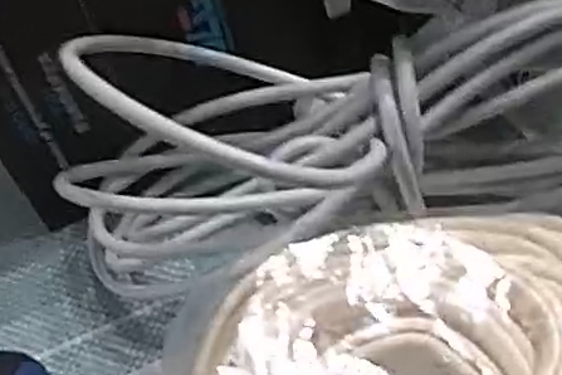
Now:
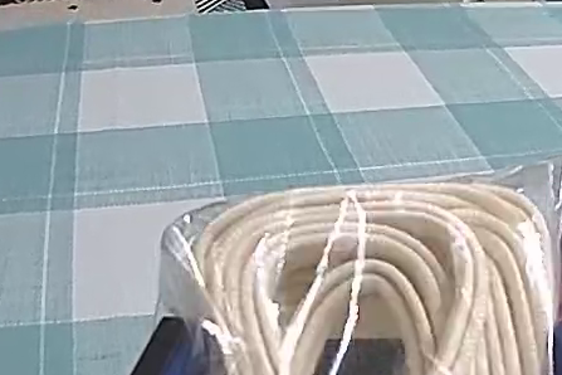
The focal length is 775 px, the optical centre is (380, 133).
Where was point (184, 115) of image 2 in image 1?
out of view
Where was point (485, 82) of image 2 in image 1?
out of view
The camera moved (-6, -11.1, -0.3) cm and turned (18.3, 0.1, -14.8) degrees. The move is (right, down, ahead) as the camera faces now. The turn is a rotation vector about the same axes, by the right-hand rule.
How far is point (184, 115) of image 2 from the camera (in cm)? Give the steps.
Match in image 1: out of view, so can't triangulate
Depth by eye ≈ 43.9 cm
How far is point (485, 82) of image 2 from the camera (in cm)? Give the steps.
Match in image 1: out of view, so can't triangulate
Depth by eye ≈ 51.3 cm
